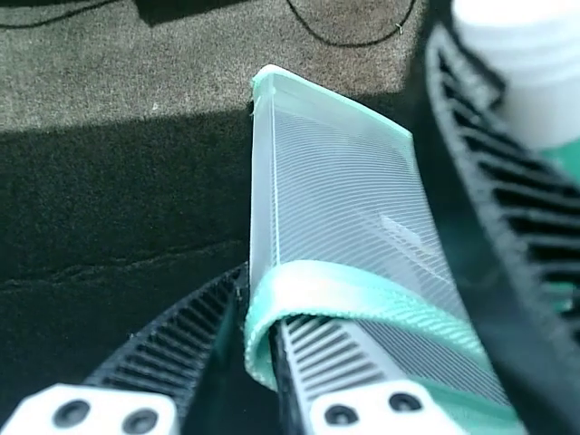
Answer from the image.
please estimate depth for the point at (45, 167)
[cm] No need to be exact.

28 cm

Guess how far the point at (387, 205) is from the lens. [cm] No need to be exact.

19 cm

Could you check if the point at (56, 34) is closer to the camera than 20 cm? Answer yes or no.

no

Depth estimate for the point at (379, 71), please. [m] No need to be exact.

0.29 m

